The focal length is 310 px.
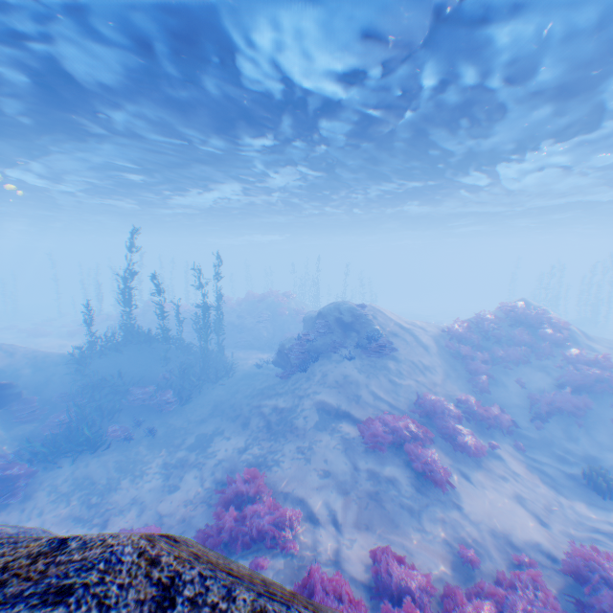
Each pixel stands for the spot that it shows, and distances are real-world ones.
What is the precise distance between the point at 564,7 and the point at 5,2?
524 inches

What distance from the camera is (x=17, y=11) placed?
7488mm

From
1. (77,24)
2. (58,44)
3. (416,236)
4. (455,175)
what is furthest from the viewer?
(416,236)

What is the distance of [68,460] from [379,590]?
40.7 ft

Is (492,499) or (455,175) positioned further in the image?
(455,175)

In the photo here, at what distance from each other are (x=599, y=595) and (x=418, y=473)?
4.20m

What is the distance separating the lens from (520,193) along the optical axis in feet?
82.0

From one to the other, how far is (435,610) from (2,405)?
670 inches

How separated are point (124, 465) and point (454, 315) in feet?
145

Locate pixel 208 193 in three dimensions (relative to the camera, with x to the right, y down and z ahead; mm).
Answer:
(-8058, -9237, 25156)

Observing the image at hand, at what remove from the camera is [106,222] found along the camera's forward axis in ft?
132

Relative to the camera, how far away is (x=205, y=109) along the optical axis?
1205 centimetres

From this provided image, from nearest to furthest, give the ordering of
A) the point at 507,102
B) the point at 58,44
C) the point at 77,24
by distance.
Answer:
the point at 77,24
the point at 58,44
the point at 507,102

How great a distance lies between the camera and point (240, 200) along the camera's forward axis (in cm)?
2753

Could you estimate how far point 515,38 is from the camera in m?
8.35

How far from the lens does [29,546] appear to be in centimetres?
123

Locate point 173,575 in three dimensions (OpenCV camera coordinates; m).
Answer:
(-0.47, 0.95, 1.08)

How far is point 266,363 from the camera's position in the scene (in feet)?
66.7

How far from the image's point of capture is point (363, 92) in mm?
10867

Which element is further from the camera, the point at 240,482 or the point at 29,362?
the point at 29,362

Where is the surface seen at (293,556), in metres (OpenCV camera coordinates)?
(-0.29, 5.65, 6.91)

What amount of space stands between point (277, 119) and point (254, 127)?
1.33 metres
